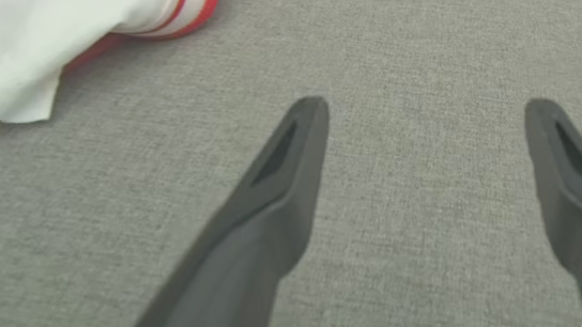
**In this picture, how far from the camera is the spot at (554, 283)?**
15.7 cm

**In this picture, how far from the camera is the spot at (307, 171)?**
8.9 cm

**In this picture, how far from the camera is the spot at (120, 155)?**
21.3 cm

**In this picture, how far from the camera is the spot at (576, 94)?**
21.0 cm

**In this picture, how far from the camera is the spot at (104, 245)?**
18.8 cm

